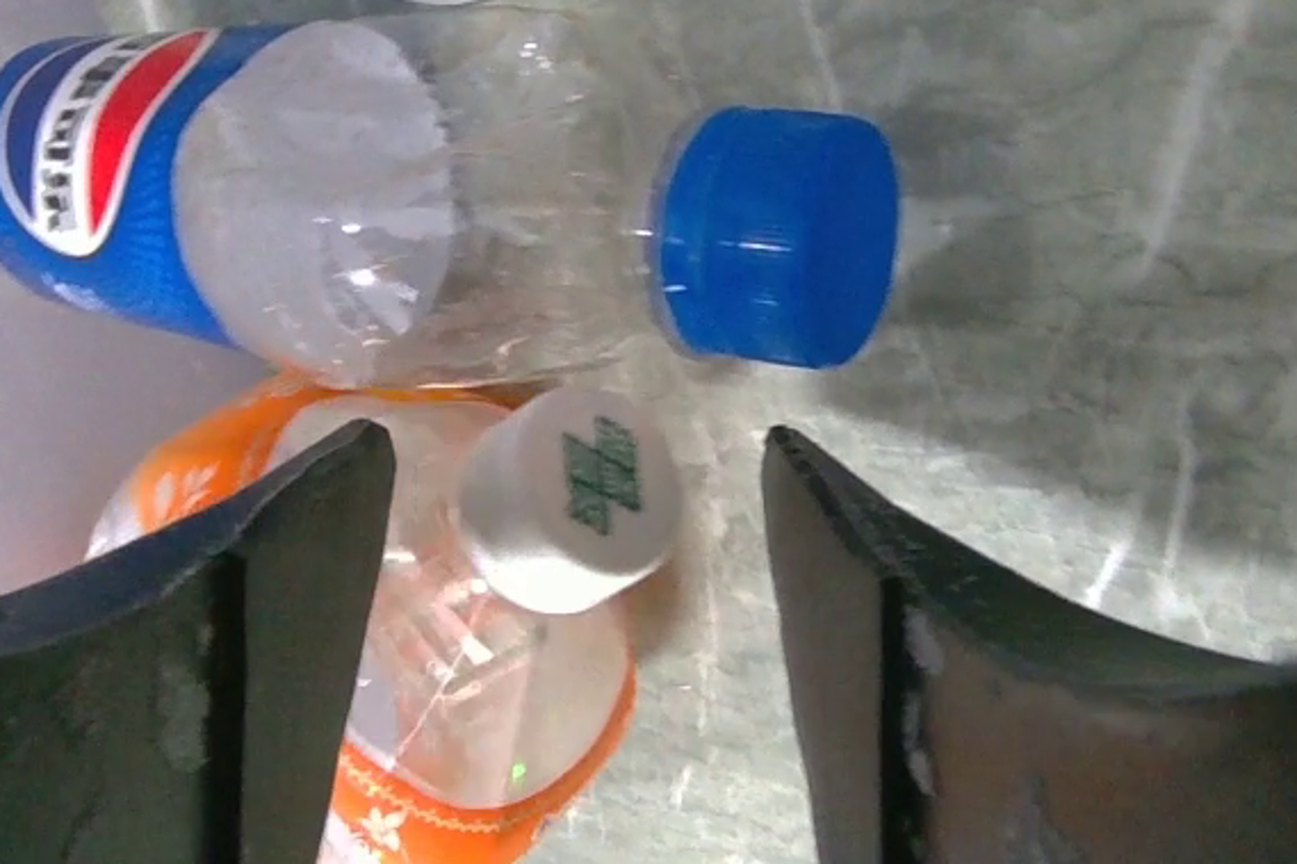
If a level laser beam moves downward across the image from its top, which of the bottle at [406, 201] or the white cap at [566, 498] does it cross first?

The bottle.

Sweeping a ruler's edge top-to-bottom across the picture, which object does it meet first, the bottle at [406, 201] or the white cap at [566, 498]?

The bottle.

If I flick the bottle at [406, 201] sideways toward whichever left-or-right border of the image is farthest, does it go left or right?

Right.

